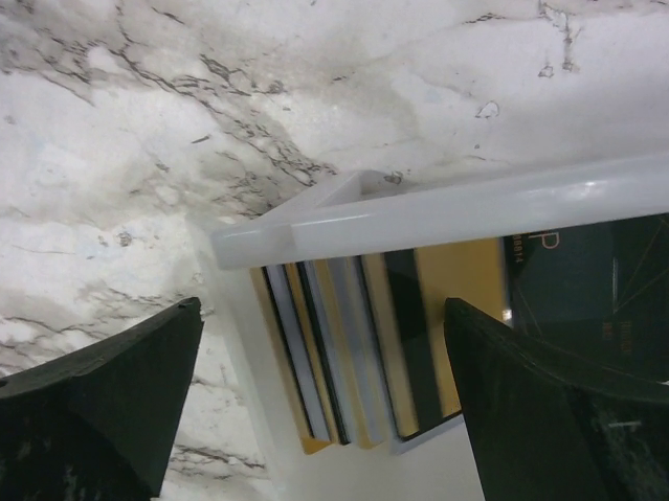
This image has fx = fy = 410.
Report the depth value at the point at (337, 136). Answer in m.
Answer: 0.159m
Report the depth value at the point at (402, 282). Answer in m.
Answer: 0.136m
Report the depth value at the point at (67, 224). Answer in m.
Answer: 0.201m
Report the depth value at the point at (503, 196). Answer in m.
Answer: 0.077m
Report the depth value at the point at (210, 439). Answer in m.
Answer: 0.226m
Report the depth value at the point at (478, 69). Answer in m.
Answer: 0.141m
